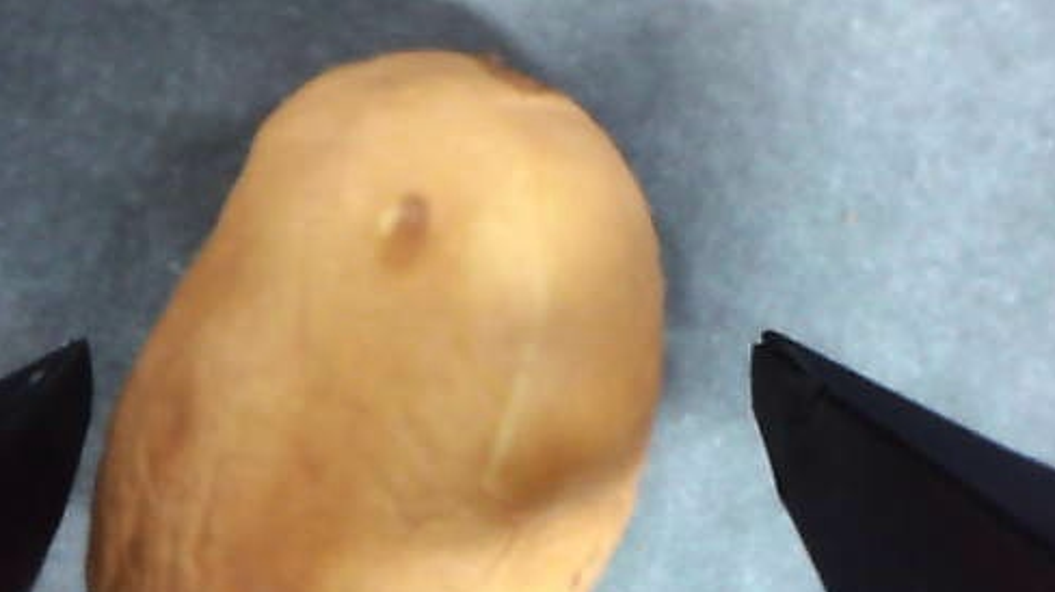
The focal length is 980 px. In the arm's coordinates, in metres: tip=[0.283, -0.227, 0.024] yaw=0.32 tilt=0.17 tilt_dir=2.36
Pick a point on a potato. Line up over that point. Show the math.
Potato: at (396, 368)
Where the gripper would land: (424, 370)
Gap right in the image ≈ 0.000 m
Gap up in the image ≈ 0.016 m
Image right, in the arm's axes = (cos(yaw), sin(yaw)) = (cos(0.32), sin(0.32)) = (0.949, 0.315)
Image up, in the arm's axes = (-sin(yaw), cos(yaw)) = (-0.315, 0.949)
Move = gap right × image right + gap up × image up = 0.000 × (0.949, 0.315) + 0.016 × (-0.315, 0.949) = (-0.005, 0.015) m
Target = tip + move = (0.283, -0.227) + (-0.005, 0.015) = (0.278, -0.212) m
Length of the move = √((-0.005)² + 0.015²) = 0.016 m
Lined up before the move (within 0.02 m)? 0.016 < 0.02, so yes
